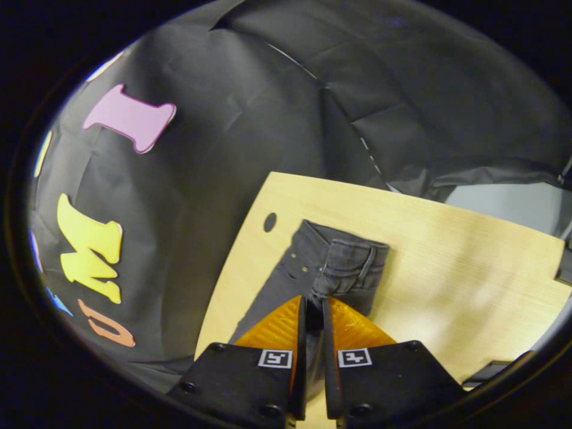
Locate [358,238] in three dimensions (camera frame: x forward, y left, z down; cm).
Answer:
(24.9, -10.1, 3.7)

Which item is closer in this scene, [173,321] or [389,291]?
[389,291]

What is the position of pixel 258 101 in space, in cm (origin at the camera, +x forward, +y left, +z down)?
(48.9, 9.7, -39.0)

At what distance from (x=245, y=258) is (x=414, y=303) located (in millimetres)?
413

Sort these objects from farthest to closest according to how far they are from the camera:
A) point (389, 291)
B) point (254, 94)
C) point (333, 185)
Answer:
point (254, 94)
point (333, 185)
point (389, 291)

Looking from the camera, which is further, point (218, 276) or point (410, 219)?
point (218, 276)

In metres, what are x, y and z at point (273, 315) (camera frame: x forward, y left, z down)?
(0.105, 0.010, 0.072)

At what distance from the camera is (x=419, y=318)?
0.14m

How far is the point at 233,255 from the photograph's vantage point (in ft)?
1.79

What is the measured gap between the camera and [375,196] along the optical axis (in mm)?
260

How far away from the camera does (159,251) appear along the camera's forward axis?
0.45m

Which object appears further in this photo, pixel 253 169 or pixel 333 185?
pixel 253 169

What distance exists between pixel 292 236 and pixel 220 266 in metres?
0.35

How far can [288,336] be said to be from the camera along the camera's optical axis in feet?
0.26

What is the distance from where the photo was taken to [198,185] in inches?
19.15

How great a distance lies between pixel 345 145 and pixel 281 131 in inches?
11.32

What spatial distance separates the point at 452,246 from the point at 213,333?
70.5cm

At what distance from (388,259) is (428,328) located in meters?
0.11

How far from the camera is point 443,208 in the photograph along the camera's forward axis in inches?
6.73

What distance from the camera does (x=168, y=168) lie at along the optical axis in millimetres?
422

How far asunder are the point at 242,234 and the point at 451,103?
2.939 ft

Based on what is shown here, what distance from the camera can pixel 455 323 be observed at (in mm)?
107

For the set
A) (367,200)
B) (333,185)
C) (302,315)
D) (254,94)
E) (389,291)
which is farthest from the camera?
(254,94)
